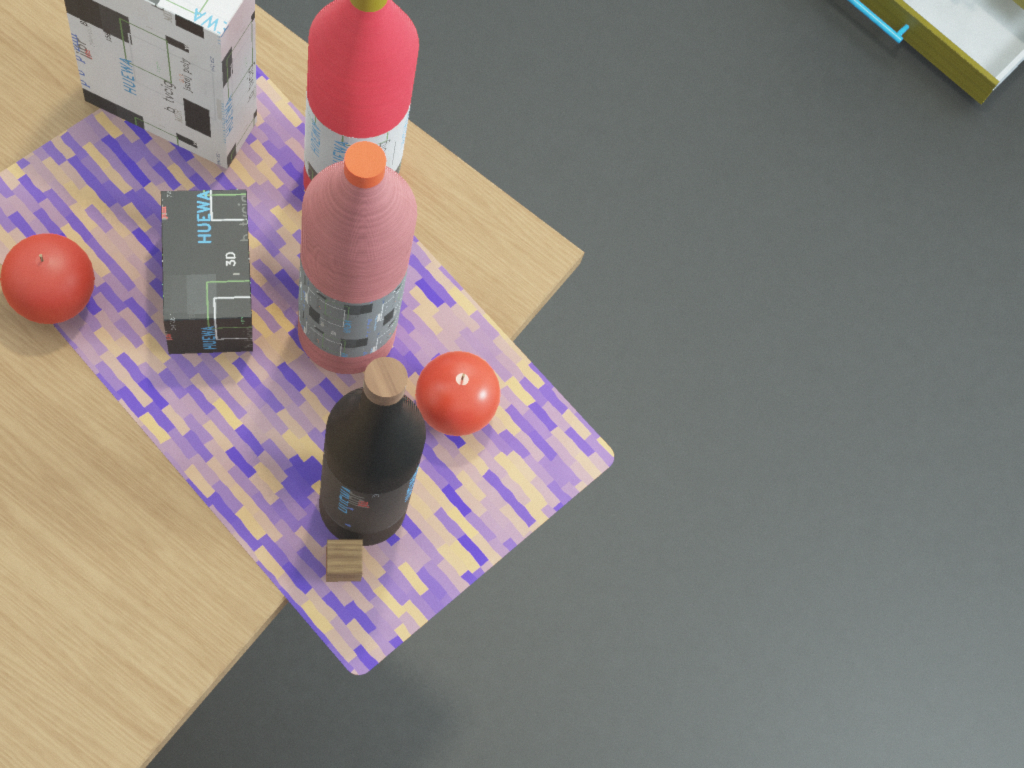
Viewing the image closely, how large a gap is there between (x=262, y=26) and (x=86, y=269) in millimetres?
327

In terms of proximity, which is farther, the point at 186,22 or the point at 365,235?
the point at 186,22

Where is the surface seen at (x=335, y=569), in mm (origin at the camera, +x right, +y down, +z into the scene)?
(-147, 154, 1317)

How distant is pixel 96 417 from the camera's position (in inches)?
53.82

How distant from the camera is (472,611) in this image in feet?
7.235

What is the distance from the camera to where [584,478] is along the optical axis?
1408mm

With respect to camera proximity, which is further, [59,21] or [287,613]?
[287,613]

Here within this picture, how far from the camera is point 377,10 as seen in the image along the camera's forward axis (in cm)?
120.6

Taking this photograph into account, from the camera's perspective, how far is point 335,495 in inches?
49.54

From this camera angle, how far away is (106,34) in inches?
52.95

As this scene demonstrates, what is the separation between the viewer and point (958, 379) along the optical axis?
2.444 metres

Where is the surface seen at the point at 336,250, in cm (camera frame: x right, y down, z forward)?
(-13.2, -10.0, 119.4)

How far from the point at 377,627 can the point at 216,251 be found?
348 millimetres

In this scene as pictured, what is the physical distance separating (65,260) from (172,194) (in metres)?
0.107

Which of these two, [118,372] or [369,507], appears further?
[118,372]

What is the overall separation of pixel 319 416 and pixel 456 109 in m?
1.193

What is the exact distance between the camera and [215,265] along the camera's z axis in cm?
135.0

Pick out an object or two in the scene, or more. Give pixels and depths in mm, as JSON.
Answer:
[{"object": "block", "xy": [344, 560], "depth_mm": 1321}]
